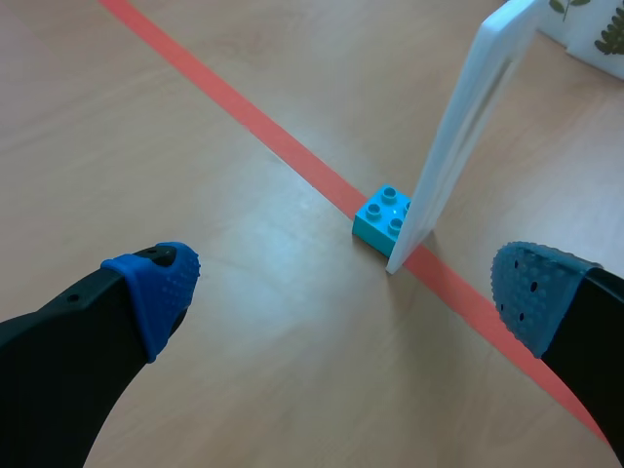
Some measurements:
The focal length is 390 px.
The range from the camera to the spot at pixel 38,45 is 0.306 meters.
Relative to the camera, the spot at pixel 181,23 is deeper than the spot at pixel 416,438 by 0.146 meters.
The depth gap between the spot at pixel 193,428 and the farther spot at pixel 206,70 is 0.119 meters.
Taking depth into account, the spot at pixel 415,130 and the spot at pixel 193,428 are 0.232 meters apart.
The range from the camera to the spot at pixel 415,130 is 0.274 meters.
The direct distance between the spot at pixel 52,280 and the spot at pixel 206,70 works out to 0.188 meters.
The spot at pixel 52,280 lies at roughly 0.211 meters from the camera.
